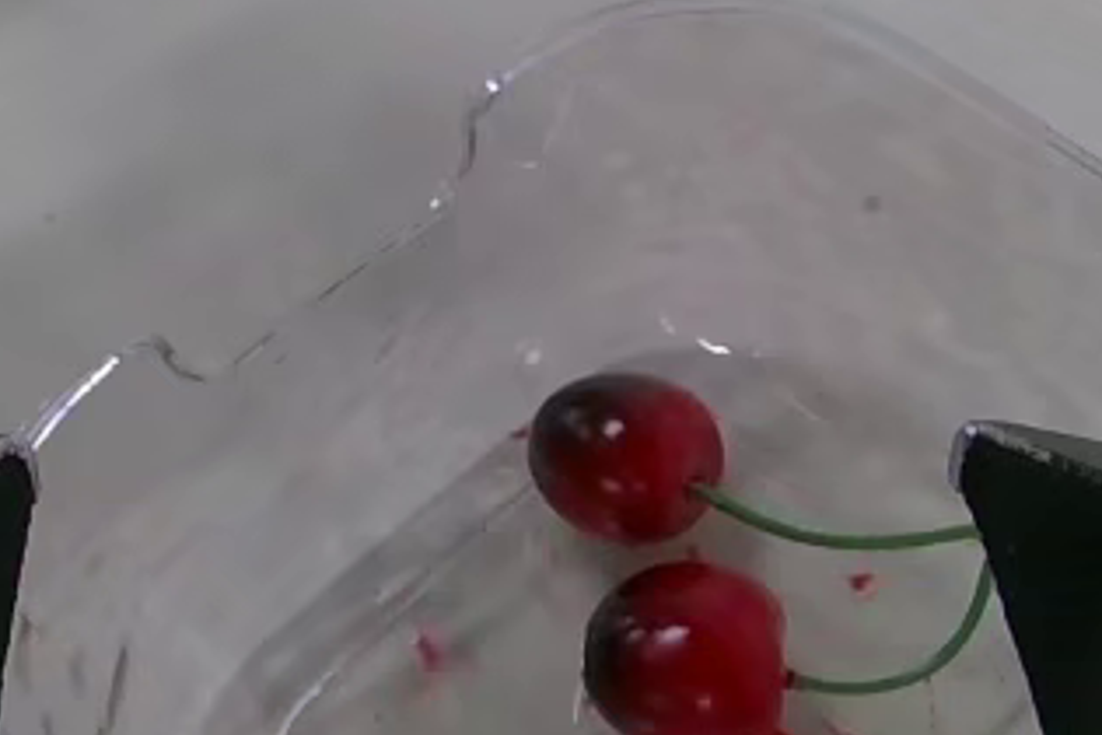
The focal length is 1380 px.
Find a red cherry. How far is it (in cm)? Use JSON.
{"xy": [620, 442], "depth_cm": 21.3}
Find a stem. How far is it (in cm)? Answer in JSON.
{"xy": [830, 687], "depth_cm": 20.4}
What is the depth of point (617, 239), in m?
0.260
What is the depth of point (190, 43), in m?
0.299
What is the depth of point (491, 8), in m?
0.295
